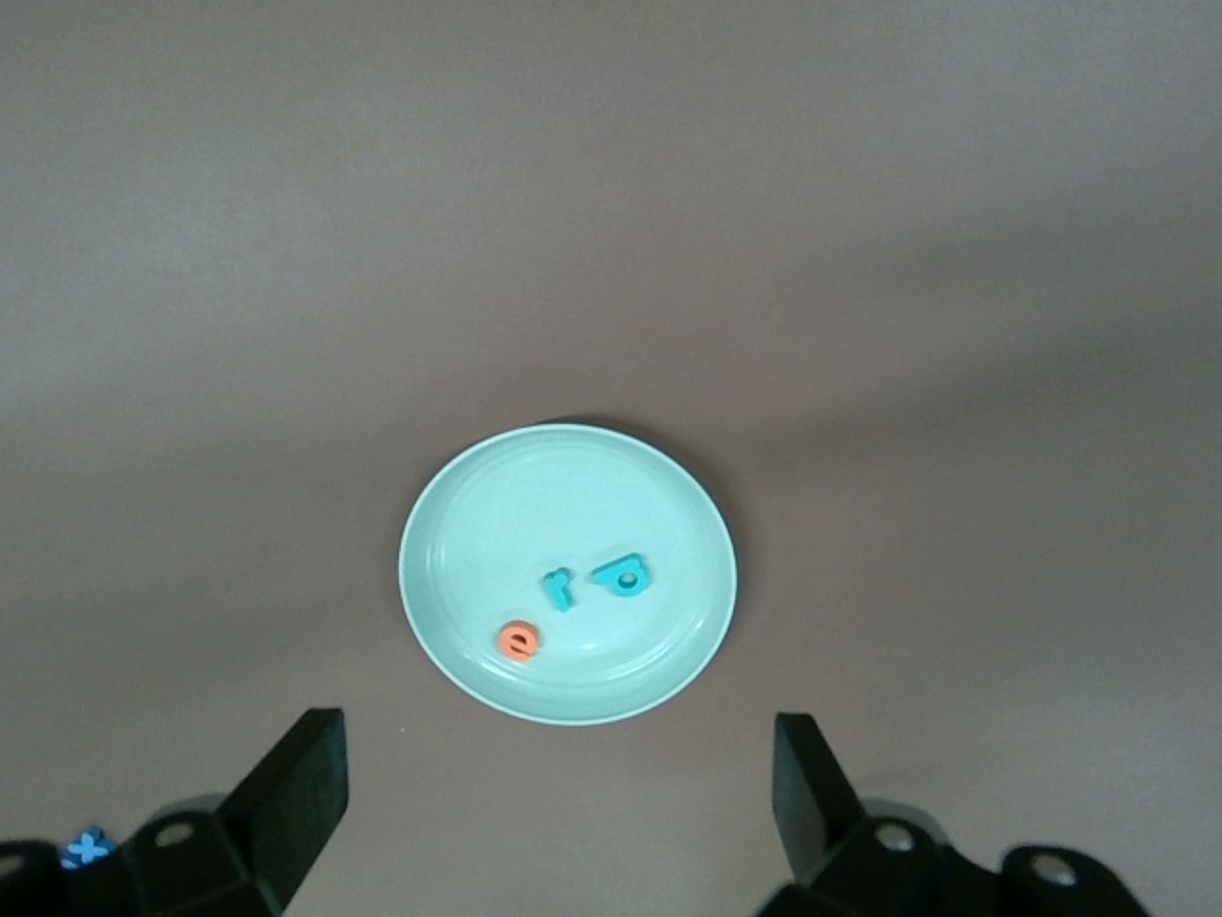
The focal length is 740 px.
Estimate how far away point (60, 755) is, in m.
0.519
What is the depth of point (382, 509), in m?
0.448
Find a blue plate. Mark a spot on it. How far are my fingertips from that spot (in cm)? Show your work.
Where the fingertips would meet: pixel (567, 730), depth ≈ 16.4 cm
Blue plate: pixel (566, 533), depth ≈ 44.5 cm
Forward = object depth - fingertip depth = 44.5 - 16.4 = 28.1 cm
Right of the fingertips ≈ -1.9 cm
Down from the fingertips ≈ -1.6 cm
Distance = sqrt(forward^2 + right^2 + down^2) = sqrt(28.1^2 + (-1.9)^2 + (-1.6)^2) = 28.2 cm
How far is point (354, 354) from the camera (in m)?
0.416
